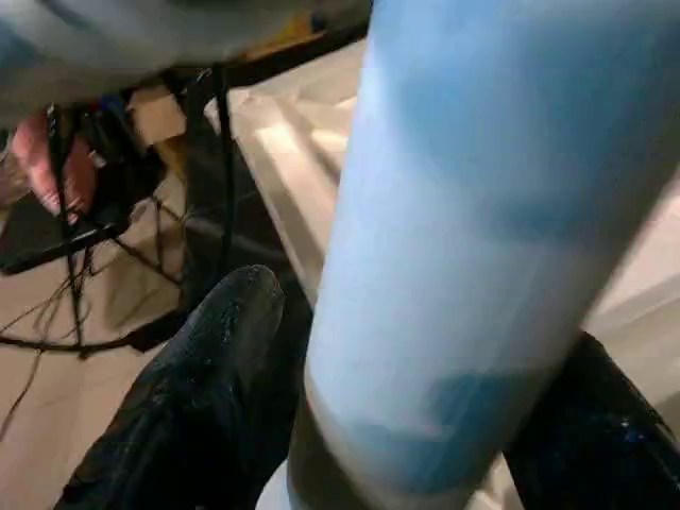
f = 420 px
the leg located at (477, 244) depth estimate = 4.8 centimetres
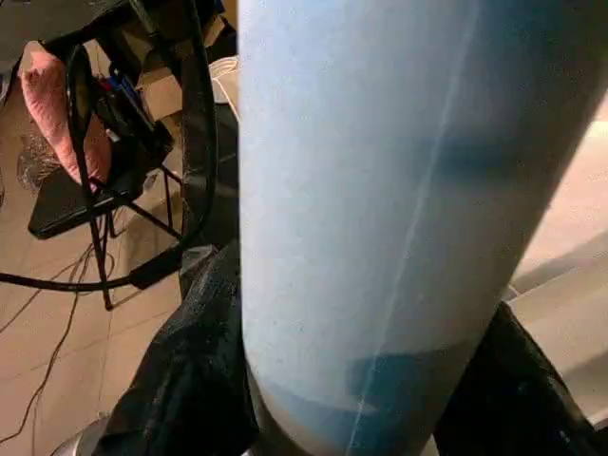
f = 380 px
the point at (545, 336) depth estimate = 17.8 centimetres
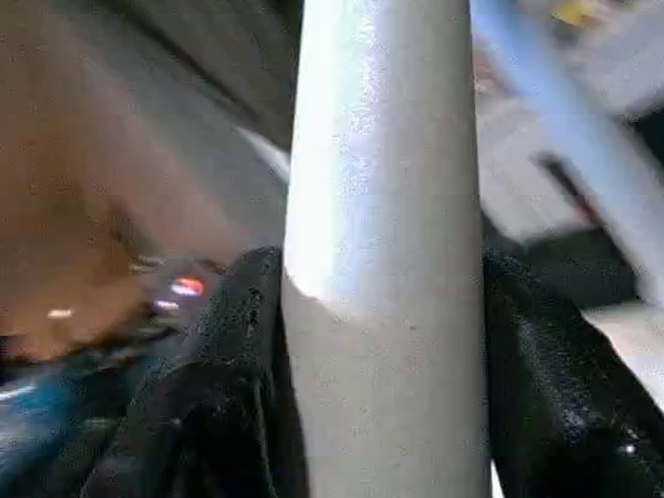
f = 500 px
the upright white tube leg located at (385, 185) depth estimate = 9.2 centimetres
